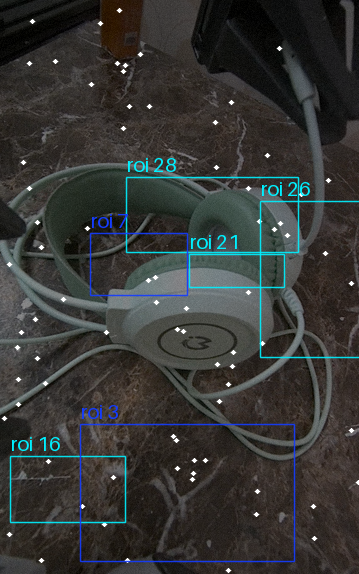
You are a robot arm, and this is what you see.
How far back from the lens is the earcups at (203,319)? roughly 15.7 centimetres
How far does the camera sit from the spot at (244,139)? roughly 45.2 centimetres
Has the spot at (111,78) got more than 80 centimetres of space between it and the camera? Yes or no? no
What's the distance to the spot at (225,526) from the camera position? roughly 17.7 centimetres
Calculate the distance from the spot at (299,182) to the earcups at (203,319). roughly 35.1 centimetres
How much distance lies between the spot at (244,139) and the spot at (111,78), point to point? roughly 19.7 centimetres
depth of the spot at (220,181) roughly 38.0 centimetres
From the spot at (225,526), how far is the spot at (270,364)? roughly 13.6 centimetres
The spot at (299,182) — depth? roughly 43.0 centimetres
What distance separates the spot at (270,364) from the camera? roughly 25.8 centimetres
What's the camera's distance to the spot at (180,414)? roughly 21.3 centimetres
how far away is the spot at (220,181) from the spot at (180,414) roughly 29.1 centimetres
